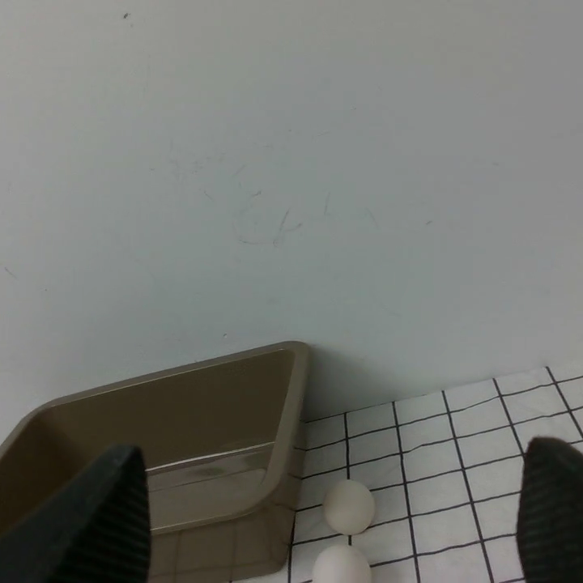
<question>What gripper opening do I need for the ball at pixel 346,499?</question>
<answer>Around 3.8 cm, I'd say.</answer>
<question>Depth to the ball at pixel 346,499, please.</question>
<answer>Depth: 55.3 cm.</answer>
